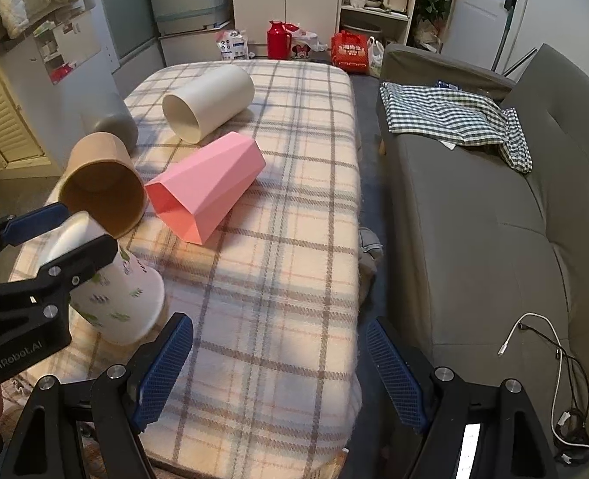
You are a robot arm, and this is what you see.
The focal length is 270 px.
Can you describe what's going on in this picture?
Black and blue robot grippers are positioned over a table covered with a plaid cloth, where several cups or similar containers are lying around. One gripper on the left is at a white cup with a printed pattern. A grey sofa stands to the right, and bags and household items can be seen in the background.
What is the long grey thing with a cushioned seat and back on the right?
It is a grey sofa.
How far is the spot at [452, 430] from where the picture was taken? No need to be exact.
5 centimetres
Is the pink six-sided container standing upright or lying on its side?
It is lying on its side.
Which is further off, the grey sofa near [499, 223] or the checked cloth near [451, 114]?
the checked cloth
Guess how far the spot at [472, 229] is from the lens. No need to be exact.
49 centimetres
